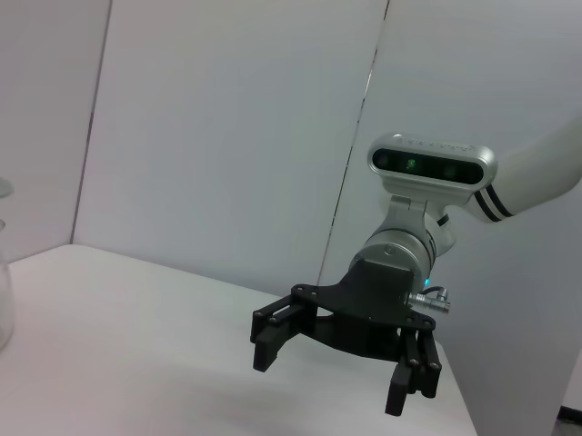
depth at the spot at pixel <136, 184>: 85.4 centimetres
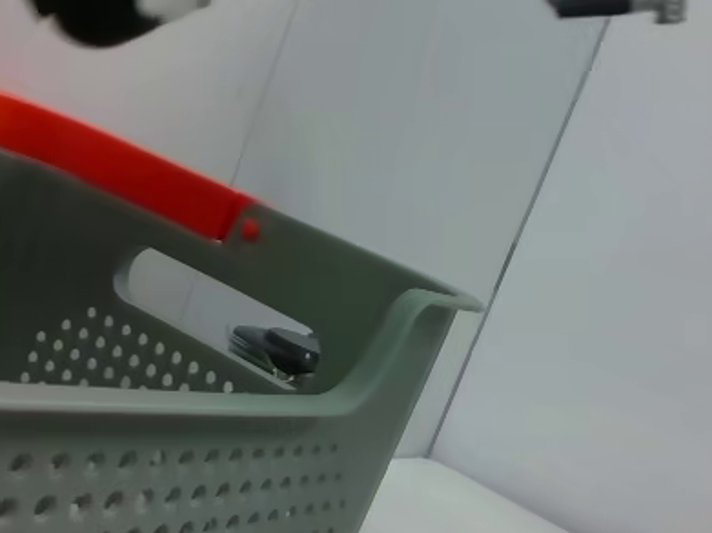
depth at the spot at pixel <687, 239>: 90.1 centimetres
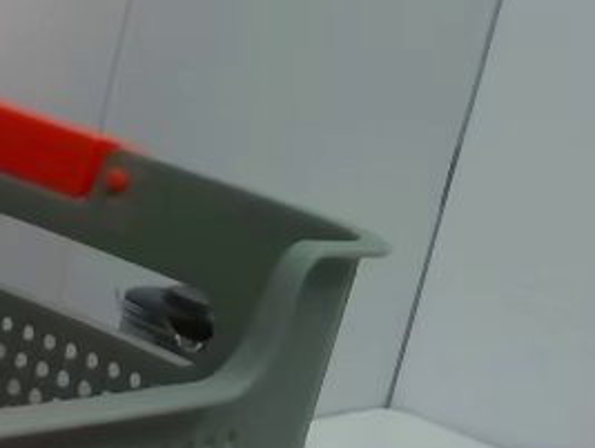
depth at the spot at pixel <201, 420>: 33.5 centimetres
